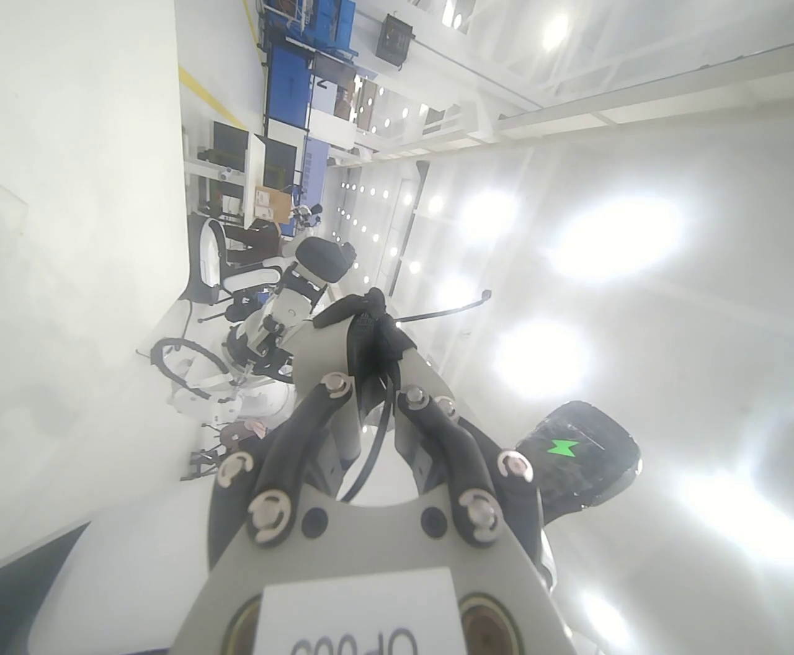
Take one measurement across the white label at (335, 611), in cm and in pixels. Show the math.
Physical span ≈ 3.4 cm
Edge pixels: (260, 611), (458, 611)
Apparent span = 458 - 260 = 198 px
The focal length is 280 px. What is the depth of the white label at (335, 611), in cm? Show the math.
Depth = focal length × physical span / apparent span = 280 × 3.4 / 198 = 4.8 cm
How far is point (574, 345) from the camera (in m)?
3.064
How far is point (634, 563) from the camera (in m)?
2.577
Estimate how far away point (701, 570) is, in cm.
217.9
